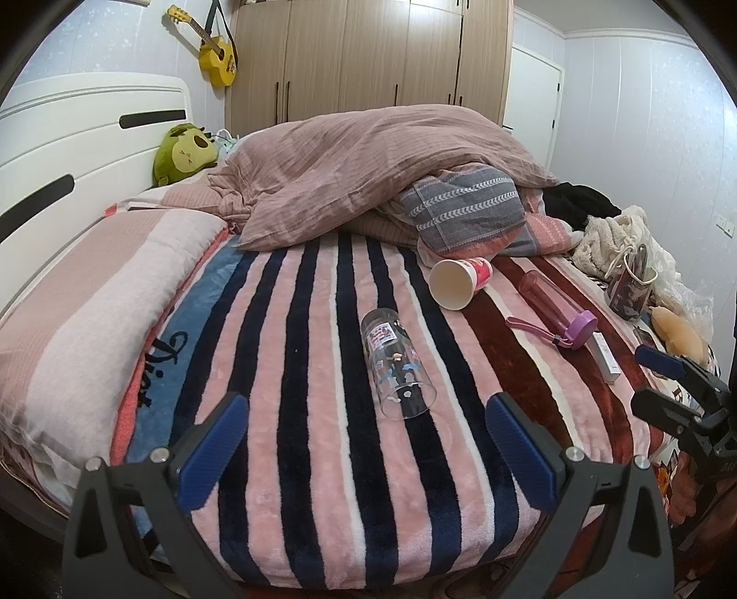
Prompt: Where in the image can you see a green plush?
Response: 184,155

Prompt: Looking at this photo, what's the depth of the striped blanket at 295,369 in mm?
Response: 335 mm

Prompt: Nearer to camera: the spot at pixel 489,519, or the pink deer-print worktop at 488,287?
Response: I can't spot any pink deer-print worktop.

Prompt: Find a pink bottle and give the pixel.
Response: 555,307

